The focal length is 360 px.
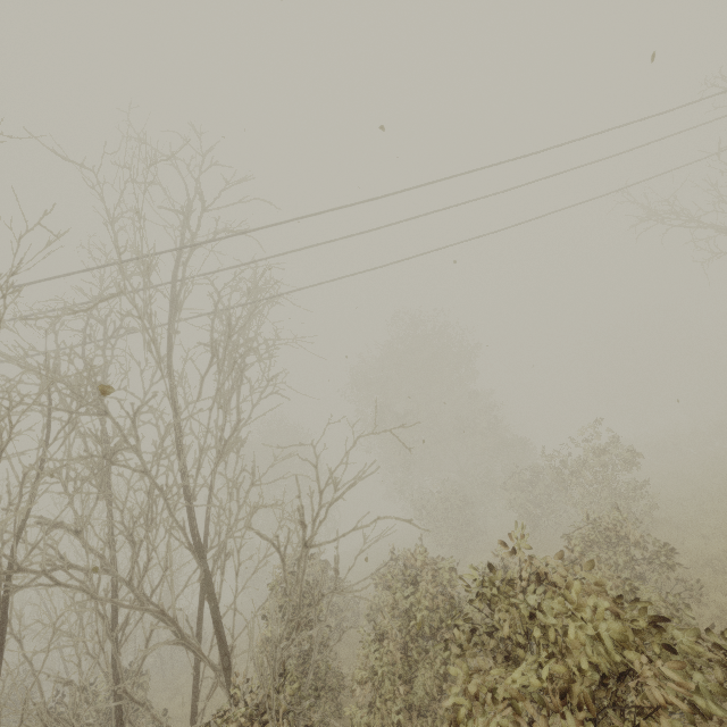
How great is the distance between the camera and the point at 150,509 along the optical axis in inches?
259

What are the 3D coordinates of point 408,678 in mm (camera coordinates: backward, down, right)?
(-6324, 5484, 781)

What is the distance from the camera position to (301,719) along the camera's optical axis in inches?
216

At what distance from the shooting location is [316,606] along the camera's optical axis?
218 inches

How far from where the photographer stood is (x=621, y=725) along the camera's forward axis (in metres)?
3.59

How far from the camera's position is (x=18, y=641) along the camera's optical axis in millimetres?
5758

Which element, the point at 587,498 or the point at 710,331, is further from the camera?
the point at 710,331

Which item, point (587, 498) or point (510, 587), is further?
point (587, 498)

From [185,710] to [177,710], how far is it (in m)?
0.24

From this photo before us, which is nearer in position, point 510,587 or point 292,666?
point 510,587

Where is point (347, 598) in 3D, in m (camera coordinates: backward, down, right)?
(-15.26, 9.85, -0.69)

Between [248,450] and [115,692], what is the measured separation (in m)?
28.3

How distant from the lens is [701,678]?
3.26 m

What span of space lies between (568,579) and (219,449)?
6582 millimetres

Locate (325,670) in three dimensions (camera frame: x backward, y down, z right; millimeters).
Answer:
(-7953, 6723, -833)

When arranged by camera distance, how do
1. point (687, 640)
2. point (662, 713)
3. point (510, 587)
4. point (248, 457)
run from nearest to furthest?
point (662, 713) < point (687, 640) < point (510, 587) < point (248, 457)

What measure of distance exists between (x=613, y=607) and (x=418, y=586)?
16.2 feet

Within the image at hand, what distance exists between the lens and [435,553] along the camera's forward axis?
909 inches

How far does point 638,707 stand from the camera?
3277 mm

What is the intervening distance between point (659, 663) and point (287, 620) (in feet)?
15.4

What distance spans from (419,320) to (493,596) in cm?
2787

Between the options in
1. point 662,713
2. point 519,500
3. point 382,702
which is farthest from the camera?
point 519,500
